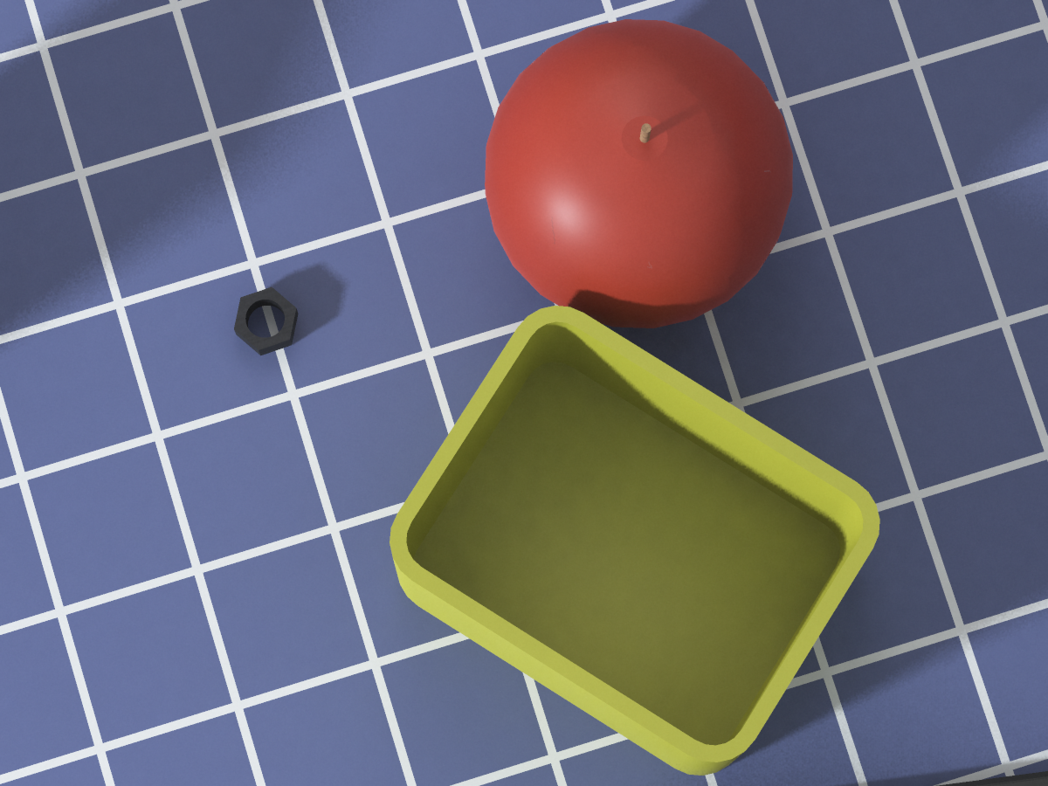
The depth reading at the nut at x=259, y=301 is 35 inches.
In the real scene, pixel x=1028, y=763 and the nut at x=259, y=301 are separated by 10 inches, point to point.
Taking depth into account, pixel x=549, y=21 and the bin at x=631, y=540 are 6 inches apart.
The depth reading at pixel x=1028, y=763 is 35 inches.
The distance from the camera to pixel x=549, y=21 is 36 inches.
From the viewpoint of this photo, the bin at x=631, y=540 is 35 inches away.
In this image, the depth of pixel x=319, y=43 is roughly 36 inches.
